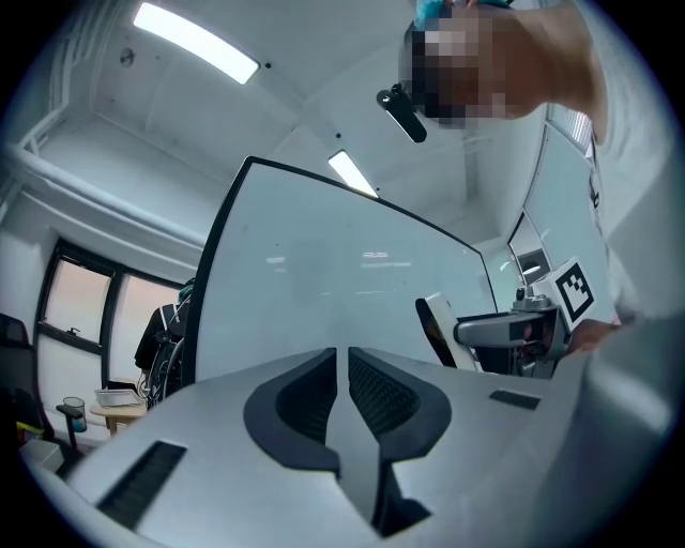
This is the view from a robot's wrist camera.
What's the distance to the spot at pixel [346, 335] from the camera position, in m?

Roughly 0.277 meters from the viewpoint.

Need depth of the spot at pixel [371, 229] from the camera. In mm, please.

408 millimeters, roughly.

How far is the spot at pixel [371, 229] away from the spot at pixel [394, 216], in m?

~0.128 meters

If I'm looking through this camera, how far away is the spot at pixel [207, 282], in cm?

It's 20.4 centimeters away.

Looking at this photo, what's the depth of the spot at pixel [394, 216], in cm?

Approximately 47.9 centimeters.

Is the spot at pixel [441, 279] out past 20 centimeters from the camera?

yep

